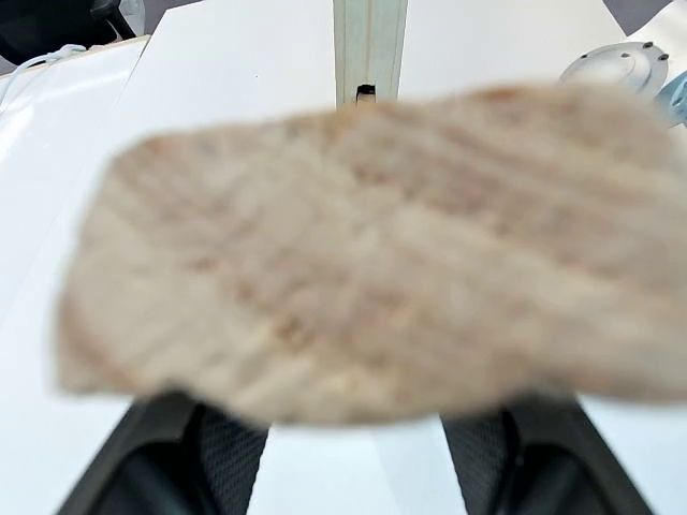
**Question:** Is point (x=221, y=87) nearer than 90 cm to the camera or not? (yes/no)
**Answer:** Yes

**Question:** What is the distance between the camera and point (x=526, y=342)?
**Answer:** 6.8 cm

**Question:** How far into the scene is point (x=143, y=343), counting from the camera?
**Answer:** 6.9 cm

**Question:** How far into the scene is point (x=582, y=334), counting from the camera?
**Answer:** 7.0 cm

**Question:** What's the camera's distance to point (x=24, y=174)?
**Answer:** 45.1 cm

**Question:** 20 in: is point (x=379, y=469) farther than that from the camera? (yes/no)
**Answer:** No

